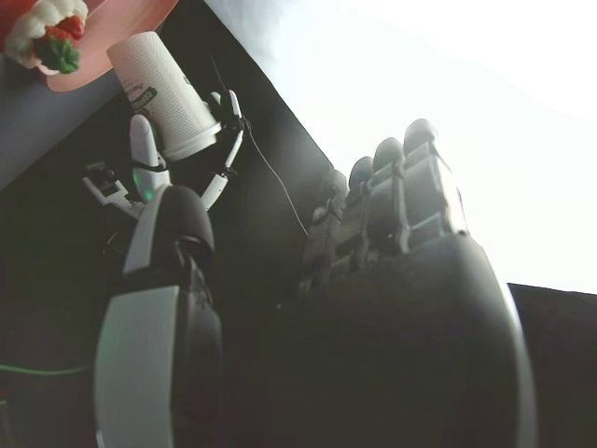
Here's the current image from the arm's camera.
### What depth does the camera see the surface at (145, 28) at (meters)?
0.411 metres

